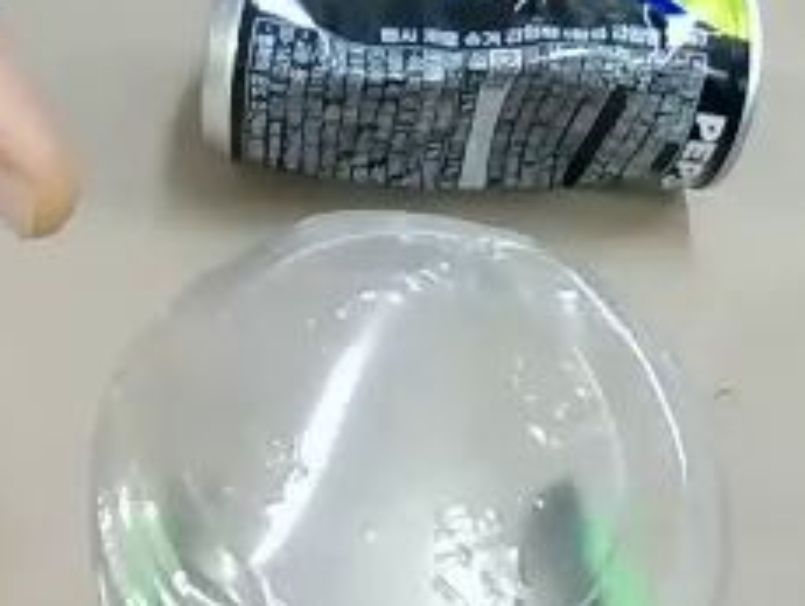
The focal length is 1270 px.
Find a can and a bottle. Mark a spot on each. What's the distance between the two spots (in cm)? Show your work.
Can: pixel (383, 50), depth ≈ 24.1 cm
Bottle: pixel (407, 513), depth ≈ 11.3 cm
Offset across the image ≈ 6.2 cm
Depth offset = 24.1 − 11.3 = 12.8 cm
Straight-line distance = √(offset across the image² + depth offset²) = √(6.2² + 12.8²) = 14.2 cm
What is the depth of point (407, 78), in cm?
24.2
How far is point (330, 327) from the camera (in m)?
0.129
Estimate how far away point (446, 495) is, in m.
0.115
